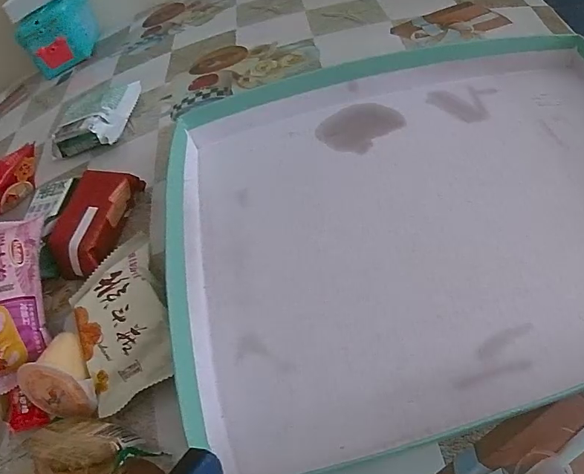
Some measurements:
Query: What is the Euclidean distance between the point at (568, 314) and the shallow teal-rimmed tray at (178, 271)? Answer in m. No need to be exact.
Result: 0.19 m or so.
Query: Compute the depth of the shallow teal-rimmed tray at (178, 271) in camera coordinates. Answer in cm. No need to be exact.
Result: Around 23 cm.
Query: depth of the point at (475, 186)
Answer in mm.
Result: It's about 241 mm away.
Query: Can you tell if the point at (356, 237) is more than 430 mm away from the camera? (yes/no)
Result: no
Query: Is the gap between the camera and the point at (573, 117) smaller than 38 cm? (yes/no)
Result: yes
